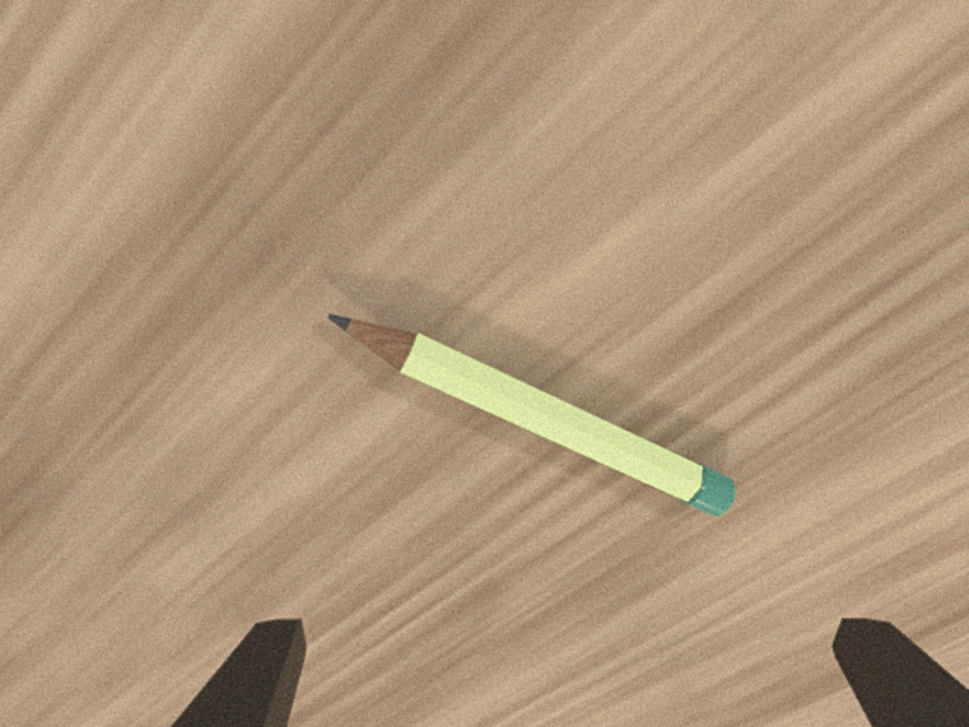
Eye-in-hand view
> What translation, sideways and vertical only, points the jaws at the pencil seen at (x=544, y=415)? Report lengths in cm.
0.0 centimetres left, 0.8 centimetres up
> distance from fingertips to the surface at (x=745, y=74)? Report lengths in cm.
approx. 9.8 centimetres
> Check which is nearer my gripper tips — the surface at (x=146, y=506) or the surface at (x=339, y=362).
the surface at (x=339, y=362)
> What's the camera's distance to the pencil seen at (x=544, y=415)? Report lengths in cm.
approx. 13.2 centimetres
